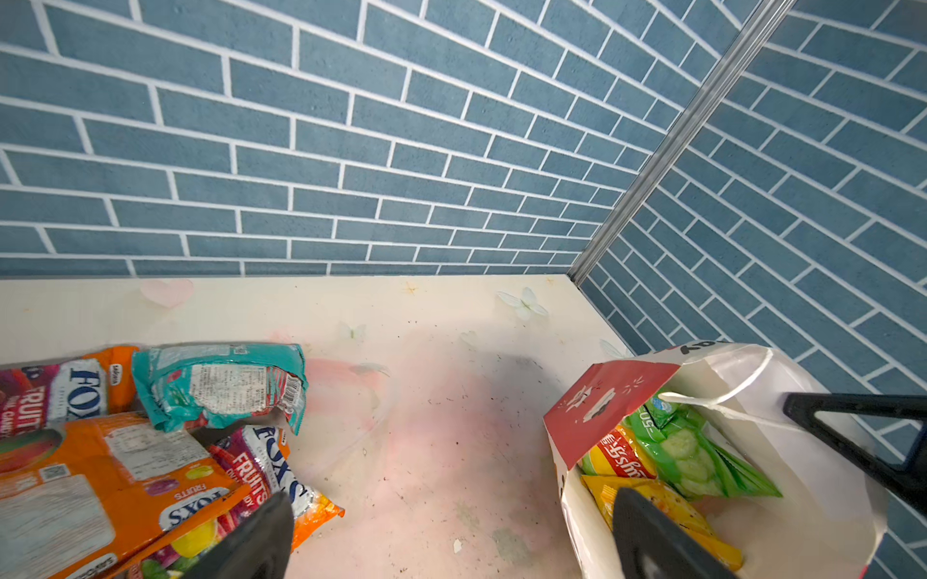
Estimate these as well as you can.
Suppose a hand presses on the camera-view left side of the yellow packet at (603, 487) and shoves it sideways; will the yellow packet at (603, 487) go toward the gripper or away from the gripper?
Away from the gripper
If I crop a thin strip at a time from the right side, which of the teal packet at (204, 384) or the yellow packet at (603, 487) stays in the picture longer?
The teal packet
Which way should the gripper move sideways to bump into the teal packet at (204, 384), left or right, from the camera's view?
Left
